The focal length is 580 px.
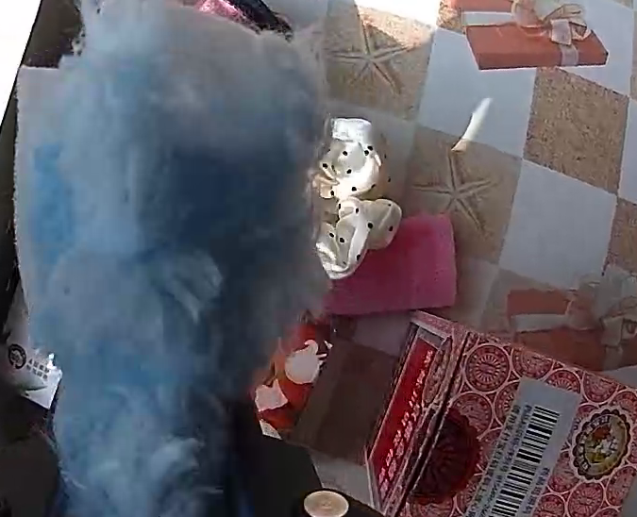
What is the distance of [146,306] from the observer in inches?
3.35

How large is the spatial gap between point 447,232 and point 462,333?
0.128 metres

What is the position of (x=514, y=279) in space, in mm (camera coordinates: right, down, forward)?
(112, 12, 316)

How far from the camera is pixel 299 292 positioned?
0.346ft

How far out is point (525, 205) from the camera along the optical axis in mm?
319

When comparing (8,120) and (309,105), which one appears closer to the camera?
(309,105)

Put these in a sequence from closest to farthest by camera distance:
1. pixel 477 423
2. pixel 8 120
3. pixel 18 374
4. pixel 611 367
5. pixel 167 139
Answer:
pixel 167 139 → pixel 477 423 → pixel 8 120 → pixel 18 374 → pixel 611 367

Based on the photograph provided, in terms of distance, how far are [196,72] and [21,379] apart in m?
0.232

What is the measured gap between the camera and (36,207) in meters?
0.087

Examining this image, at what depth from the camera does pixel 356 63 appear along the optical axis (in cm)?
32.5

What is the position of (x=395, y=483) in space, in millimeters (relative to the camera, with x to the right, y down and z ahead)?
(29, 73, 182)

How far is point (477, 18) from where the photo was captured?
1.065 feet

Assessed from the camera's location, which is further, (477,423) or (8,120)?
(8,120)

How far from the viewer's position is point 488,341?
0.549 ft

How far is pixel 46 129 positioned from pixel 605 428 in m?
0.173

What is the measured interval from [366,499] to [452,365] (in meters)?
0.172

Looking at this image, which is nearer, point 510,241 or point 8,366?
point 8,366

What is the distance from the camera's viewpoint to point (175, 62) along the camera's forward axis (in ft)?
0.267

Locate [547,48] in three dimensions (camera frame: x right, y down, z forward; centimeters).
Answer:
(14.8, -12.3, 32.3)

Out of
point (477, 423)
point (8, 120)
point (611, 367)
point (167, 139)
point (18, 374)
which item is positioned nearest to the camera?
point (167, 139)

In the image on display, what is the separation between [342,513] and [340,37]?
296mm

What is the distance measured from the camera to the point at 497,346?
16.7 centimetres

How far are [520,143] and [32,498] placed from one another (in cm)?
31.0
